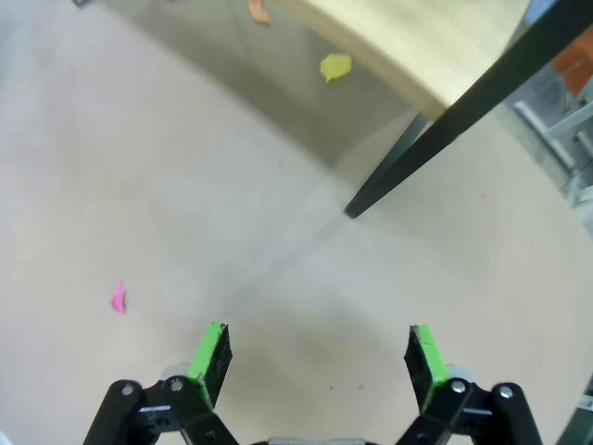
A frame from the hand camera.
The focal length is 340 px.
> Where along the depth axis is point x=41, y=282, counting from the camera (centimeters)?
approx. 23.5 cm
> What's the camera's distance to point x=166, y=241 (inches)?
approx. 10.1 in
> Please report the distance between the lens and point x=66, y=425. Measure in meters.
approx. 0.216 m
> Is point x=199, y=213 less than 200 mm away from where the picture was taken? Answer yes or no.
no
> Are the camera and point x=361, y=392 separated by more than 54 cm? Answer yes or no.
no
